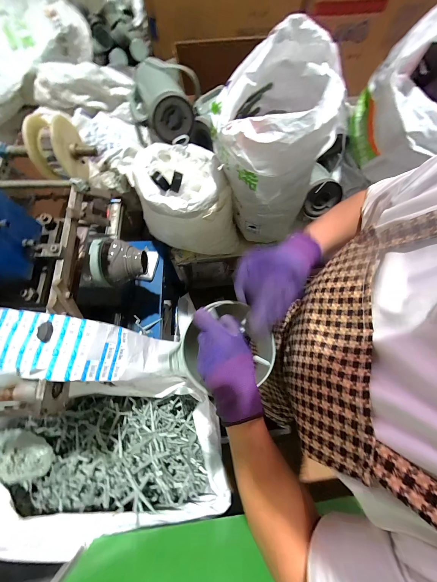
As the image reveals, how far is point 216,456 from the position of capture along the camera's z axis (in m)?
0.65

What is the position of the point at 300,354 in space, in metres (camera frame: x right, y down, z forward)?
(0.105, 0.082, 0.278)

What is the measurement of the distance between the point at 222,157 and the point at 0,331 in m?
0.72

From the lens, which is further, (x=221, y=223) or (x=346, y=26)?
(x=346, y=26)

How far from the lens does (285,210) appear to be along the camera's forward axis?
2.683ft

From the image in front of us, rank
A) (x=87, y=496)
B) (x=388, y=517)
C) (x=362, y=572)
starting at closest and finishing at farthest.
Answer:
(x=388, y=517)
(x=362, y=572)
(x=87, y=496)

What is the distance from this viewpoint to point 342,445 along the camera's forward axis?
204mm

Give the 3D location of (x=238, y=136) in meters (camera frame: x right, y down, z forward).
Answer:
(0.049, -0.388, 0.542)

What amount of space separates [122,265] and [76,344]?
0.32 m

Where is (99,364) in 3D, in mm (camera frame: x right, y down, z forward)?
(-232, 143, 421)

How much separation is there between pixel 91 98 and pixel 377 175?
1137 millimetres

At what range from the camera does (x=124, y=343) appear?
47.5 cm

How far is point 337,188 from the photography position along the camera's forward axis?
88.4 centimetres

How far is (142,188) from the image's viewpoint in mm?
715

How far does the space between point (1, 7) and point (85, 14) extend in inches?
16.85

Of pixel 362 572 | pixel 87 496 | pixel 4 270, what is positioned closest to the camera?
pixel 362 572

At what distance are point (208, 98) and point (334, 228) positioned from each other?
879 mm

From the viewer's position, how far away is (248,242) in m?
1.05

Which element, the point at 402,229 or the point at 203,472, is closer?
the point at 402,229

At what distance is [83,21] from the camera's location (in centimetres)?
107.8

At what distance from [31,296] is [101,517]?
596 mm

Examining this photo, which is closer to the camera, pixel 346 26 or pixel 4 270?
pixel 4 270

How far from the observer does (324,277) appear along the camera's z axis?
0.963 ft
